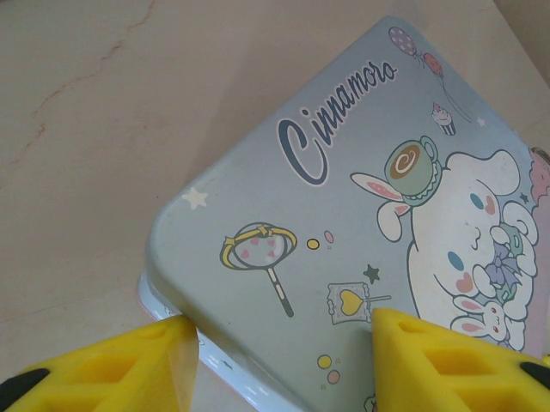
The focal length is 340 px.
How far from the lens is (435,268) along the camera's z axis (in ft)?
0.37

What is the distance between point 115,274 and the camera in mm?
139

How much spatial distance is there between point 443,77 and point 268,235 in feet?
0.41

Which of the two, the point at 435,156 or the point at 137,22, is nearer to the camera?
the point at 435,156

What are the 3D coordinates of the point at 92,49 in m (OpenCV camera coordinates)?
(-0.094, -0.080, 0.172)

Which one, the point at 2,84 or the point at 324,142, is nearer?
the point at 324,142

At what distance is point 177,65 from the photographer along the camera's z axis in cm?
19.1

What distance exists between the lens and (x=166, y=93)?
0.18m

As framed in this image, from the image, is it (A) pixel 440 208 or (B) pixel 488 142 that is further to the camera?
(B) pixel 488 142

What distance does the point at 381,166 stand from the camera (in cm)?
11.6

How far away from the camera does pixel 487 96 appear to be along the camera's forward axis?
0.35 meters

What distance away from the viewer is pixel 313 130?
0.11m

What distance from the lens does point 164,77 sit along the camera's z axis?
0.18 metres

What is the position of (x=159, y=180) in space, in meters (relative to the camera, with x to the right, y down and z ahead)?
(-0.055, -0.012, 0.161)

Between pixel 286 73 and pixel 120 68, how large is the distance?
0.10 meters

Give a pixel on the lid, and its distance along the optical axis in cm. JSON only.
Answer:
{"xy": [344, 188], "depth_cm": 10.5}

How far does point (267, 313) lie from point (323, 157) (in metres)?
0.05

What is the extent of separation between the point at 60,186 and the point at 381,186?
5.10 inches
